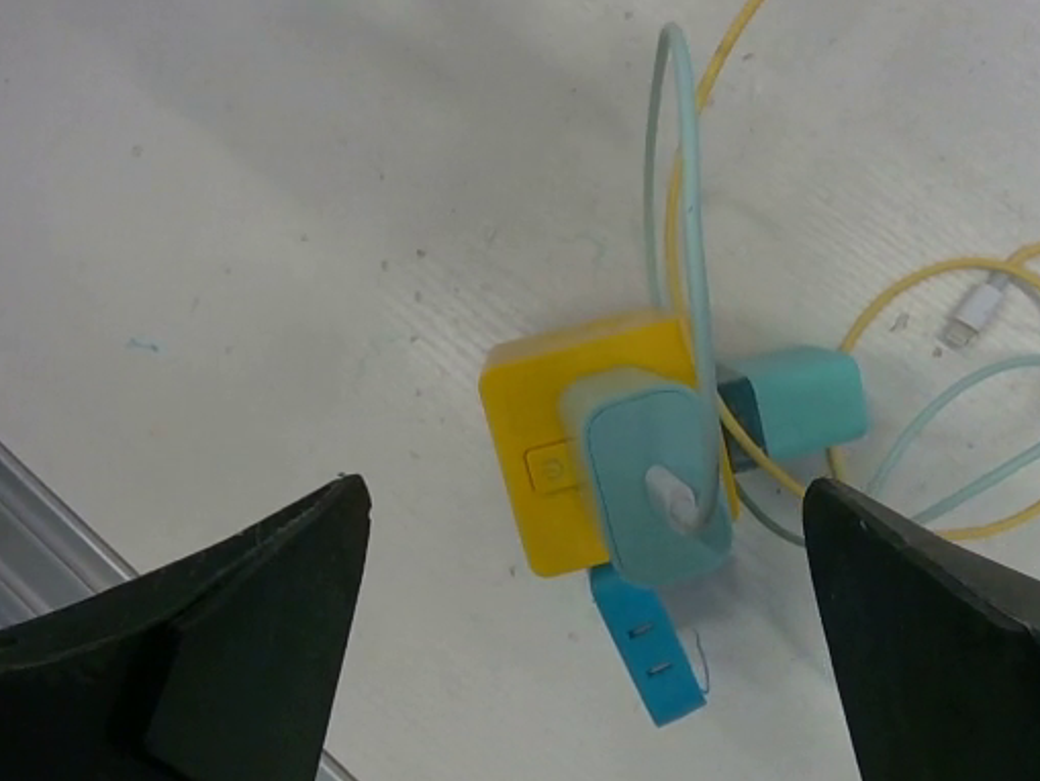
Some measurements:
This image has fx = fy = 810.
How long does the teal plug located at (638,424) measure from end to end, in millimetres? 51 millimetres
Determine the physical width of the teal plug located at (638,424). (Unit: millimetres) 30 millimetres
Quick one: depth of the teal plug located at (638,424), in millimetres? 178 millimetres
